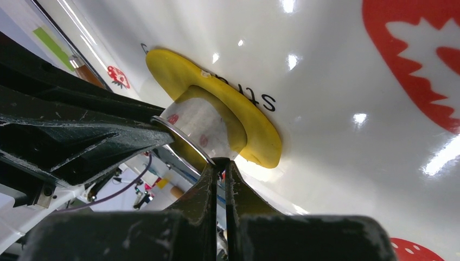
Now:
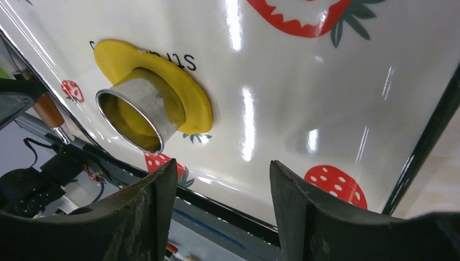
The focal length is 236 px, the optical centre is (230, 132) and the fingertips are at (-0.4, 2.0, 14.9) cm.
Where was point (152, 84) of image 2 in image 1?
[213, 106]
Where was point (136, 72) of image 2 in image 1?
[195, 91]
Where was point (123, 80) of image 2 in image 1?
[181, 98]
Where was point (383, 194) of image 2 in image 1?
out of view
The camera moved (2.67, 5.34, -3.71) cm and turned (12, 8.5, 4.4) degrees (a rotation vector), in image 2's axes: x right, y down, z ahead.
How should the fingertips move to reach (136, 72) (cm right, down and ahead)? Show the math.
Same point in image 1: (195, 91)
Lens distortion: small
With the camera's turn undone = (195, 91) rotated by (-12, -8.5, -4.4) degrees = (158, 145)
Disparity in y = 145 - 72 = 73 px
Pixels from centre = 145 - 132 = 13 px
Depth = (focal length · move down - pixels from centre · move ahead) / disparity = (236 · 5.34 - 13 · (-3.71)) / 73 = (1260.24 - (-48.23)) / 73 = 1308.47 / 73 = 17.9 cm
Right of the camera = (x - centre x) · depth / focal length = (136 - 230) · 17.9 / 236 = -7.1 cm
Down from the camera = (y - centre y) · depth / focal length = (72 - 132) · 17.9 / 236 = -4.6 cm
Offset = (right, down, depth) - fingertips = (-7.1, -4.6, 17.9) - (-0.4, 2.0, 14.9) = (-6.7, -6.6, 3.0) cm
Would the fingertips close on that exact spot? no
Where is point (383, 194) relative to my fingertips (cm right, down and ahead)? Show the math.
Same point in image 1: out of view, so can't triangulate
Depth by eye ≈ 14.3 cm
Right of the camera = (x - centre x) · depth / focal length = (383 - 230) · 14.3 / 236 = 9.3 cm
Down from the camera = (y - centre y) · depth / focal length = (194 - 132) · 14.3 / 236 = 3.8 cm
Offset = (right, down, depth) - fingertips = (9.3, 3.8, 14.3) - (-0.4, 2.0, 14.9) = (9.7, 1.8, -0.6) cm
Would the fingertips close on that exact spot? no
